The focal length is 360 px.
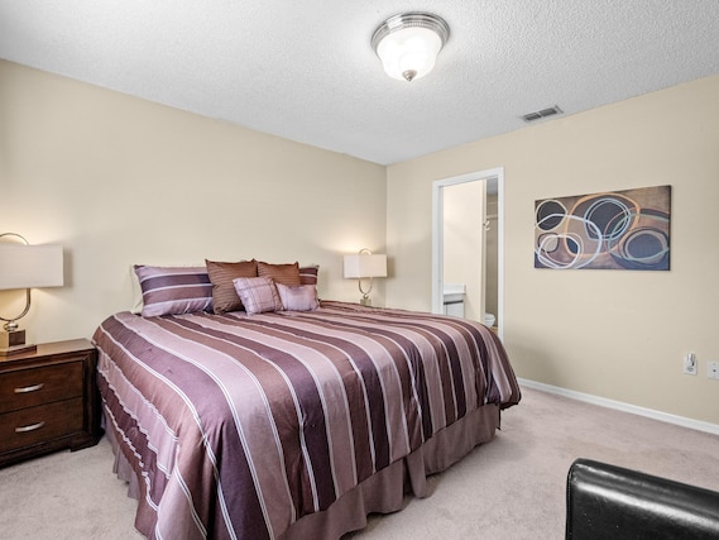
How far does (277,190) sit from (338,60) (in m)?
1.65

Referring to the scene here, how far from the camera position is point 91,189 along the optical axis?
8.63 ft

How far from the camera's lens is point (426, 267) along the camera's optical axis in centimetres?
441

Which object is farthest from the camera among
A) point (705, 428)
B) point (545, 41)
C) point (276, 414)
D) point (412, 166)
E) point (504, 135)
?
point (412, 166)

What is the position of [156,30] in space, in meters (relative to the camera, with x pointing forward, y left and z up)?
(2.03, 1.14, 1.34)

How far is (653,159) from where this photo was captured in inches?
110

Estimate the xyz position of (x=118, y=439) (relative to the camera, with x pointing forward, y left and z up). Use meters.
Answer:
(1.76, 1.18, -0.82)

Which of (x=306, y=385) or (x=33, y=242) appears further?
(x=33, y=242)

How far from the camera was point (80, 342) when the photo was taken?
2447 millimetres

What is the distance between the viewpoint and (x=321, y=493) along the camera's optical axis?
51.2 inches

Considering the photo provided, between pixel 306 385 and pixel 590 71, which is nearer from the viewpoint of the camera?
pixel 306 385

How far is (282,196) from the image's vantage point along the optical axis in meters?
3.76

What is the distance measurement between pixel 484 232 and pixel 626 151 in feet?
7.22

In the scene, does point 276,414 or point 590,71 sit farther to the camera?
point 590,71

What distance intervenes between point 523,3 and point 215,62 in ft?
6.00

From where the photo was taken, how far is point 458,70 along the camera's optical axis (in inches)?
96.8

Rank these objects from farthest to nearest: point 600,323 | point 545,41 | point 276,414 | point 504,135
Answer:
point 504,135 > point 600,323 > point 545,41 > point 276,414

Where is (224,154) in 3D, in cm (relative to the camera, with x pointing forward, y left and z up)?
(332, 124, 105)

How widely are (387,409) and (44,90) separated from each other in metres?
3.03

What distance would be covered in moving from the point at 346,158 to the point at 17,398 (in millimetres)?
3599

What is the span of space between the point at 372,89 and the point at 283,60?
699 millimetres

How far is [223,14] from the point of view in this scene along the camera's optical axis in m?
1.90

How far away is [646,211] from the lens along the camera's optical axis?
9.23 ft
